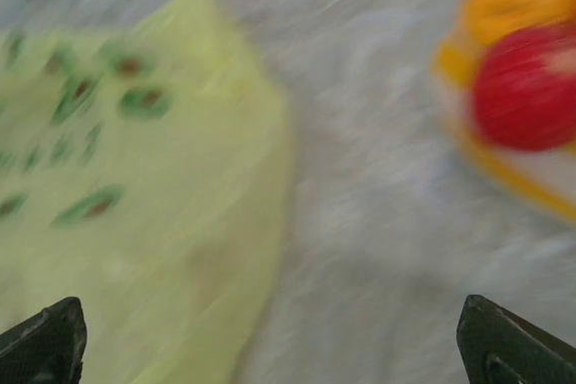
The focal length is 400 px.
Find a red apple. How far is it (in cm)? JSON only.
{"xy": [527, 88], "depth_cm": 19.2}
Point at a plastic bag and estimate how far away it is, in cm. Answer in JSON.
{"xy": [116, 164], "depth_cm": 32.5}
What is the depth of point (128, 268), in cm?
25.8
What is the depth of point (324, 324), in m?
0.20
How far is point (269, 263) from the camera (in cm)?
23.2
